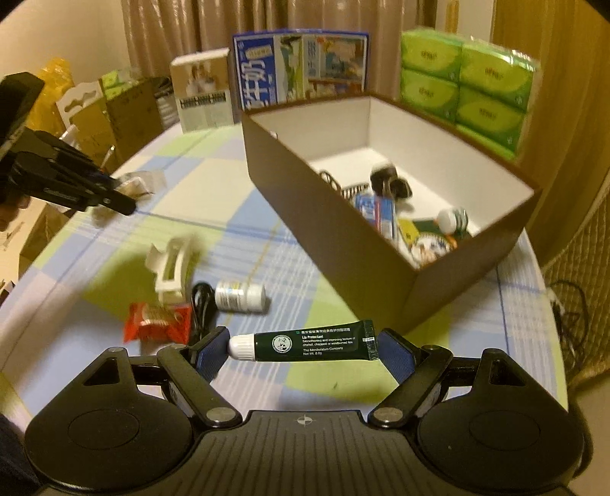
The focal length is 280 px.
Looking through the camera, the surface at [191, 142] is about 57.1 cm away.
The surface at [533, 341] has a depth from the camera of 24.1 cm.
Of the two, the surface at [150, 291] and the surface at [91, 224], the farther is the surface at [91, 224].
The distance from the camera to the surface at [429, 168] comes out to 40.5 cm.
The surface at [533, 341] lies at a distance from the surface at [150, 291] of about 45.8 cm.
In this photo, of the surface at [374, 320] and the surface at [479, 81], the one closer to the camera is the surface at [374, 320].
